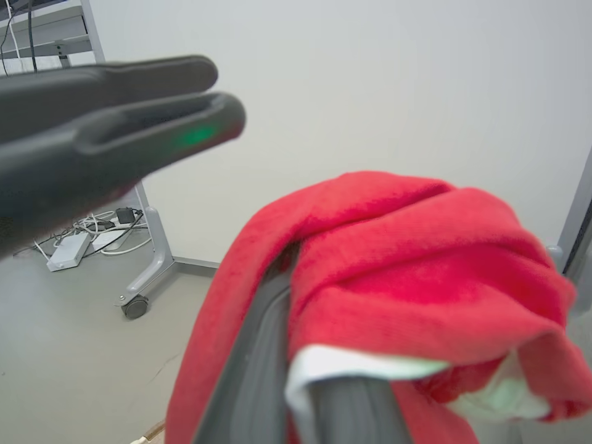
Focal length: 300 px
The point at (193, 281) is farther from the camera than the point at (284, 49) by 39.6 centimeters.
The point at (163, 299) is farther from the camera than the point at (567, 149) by 41.3 centimeters.
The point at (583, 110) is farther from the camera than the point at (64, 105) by 36.1 centimeters.
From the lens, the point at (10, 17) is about 86.2 centimeters away.
